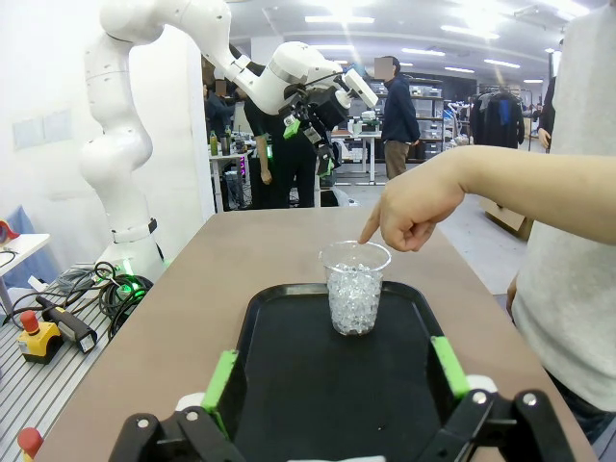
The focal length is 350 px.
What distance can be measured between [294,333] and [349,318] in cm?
7.9

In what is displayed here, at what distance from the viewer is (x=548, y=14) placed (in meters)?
2.86

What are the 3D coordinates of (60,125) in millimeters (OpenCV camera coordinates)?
(-1496, -721, 1729)

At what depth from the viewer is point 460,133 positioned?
541.7cm

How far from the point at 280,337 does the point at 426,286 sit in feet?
0.82

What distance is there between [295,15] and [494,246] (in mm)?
4087

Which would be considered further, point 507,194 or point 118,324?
point 118,324

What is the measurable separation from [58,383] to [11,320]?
379 millimetres

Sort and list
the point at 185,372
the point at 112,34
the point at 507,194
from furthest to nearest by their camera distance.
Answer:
the point at 112,34, the point at 185,372, the point at 507,194

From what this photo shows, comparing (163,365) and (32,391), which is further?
(32,391)

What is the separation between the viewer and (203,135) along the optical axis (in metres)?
1.89

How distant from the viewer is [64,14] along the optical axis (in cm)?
144.7

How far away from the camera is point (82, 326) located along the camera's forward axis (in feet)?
2.01

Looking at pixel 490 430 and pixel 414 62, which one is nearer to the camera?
pixel 490 430

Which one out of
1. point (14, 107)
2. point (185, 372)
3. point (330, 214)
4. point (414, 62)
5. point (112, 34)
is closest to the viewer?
point (185, 372)

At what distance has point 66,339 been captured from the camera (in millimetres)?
621

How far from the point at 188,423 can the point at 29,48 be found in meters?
2.55

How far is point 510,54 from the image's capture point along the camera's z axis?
478.2 centimetres

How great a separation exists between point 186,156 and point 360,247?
1.58 meters

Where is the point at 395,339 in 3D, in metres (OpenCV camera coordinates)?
(0.116, 0.121, 0.416)

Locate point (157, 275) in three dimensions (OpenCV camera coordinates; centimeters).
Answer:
(-36.9, 8.6, 84.3)

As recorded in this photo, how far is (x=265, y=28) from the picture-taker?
15.967 feet

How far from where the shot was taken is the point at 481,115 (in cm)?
354.2
